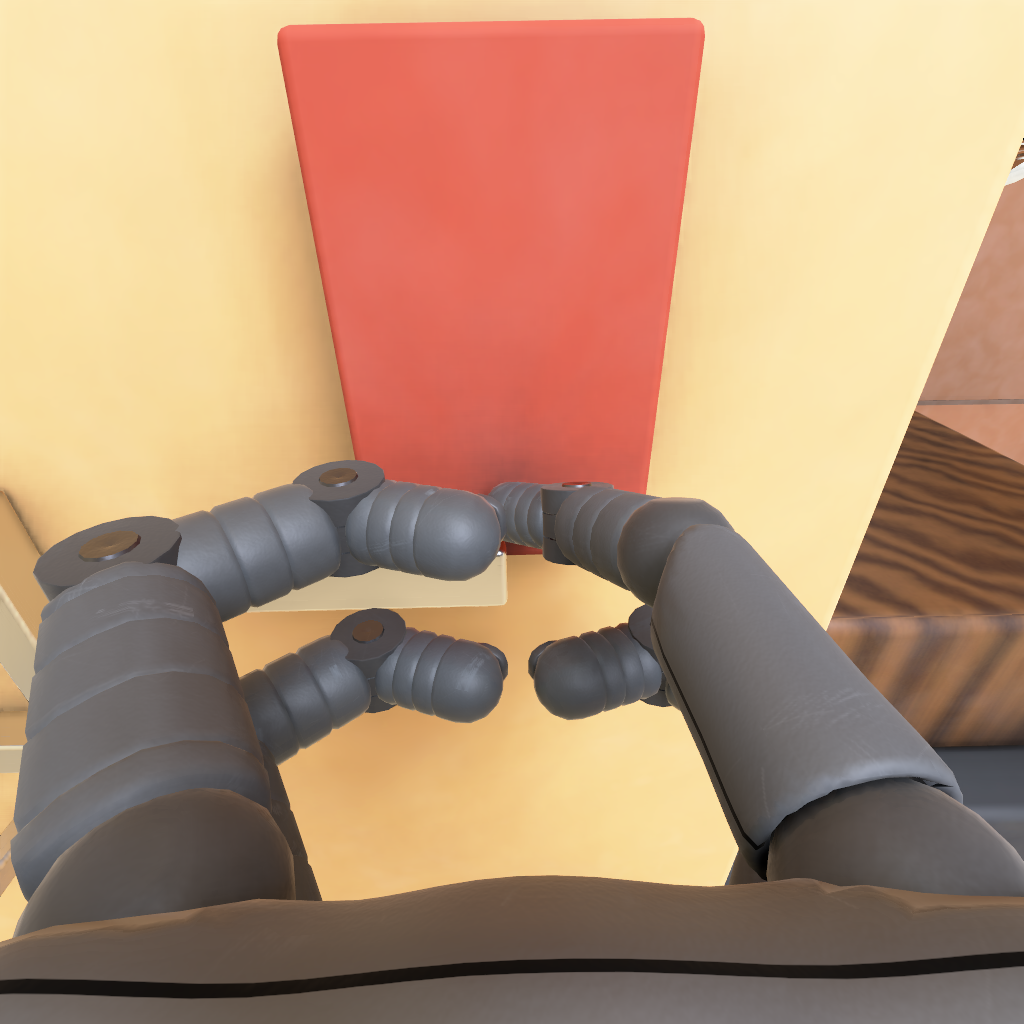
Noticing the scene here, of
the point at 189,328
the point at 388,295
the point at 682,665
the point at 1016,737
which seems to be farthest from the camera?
the point at 1016,737

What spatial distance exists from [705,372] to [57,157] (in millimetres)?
184

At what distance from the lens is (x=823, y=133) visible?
132 mm

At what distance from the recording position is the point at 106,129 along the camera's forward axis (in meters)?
0.129

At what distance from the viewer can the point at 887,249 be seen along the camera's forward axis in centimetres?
14.6

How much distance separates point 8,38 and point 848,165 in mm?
205

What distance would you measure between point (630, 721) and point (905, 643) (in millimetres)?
248

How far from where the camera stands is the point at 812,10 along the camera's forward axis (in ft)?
0.395

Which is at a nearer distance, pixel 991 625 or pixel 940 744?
pixel 991 625

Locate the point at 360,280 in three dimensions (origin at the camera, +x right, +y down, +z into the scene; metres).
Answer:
(-0.034, -0.051, 0.115)

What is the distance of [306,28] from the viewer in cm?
9.5

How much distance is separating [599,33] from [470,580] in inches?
4.77

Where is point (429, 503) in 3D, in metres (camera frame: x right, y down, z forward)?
(-0.014, -0.001, 0.086)

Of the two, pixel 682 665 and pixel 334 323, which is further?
pixel 334 323

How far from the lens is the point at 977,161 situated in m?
0.136

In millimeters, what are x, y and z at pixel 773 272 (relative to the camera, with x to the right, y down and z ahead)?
(75, -68, 149)

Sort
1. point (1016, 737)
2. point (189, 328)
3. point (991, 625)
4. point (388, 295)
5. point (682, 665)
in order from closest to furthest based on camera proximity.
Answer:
point (682, 665), point (388, 295), point (189, 328), point (991, 625), point (1016, 737)

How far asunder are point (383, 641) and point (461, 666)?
0.71 inches

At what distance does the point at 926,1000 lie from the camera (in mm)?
27

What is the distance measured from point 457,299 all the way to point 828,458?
139 millimetres

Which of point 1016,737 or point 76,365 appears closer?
point 76,365

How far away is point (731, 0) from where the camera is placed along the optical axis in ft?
0.391

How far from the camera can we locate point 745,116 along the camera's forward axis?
13.0cm
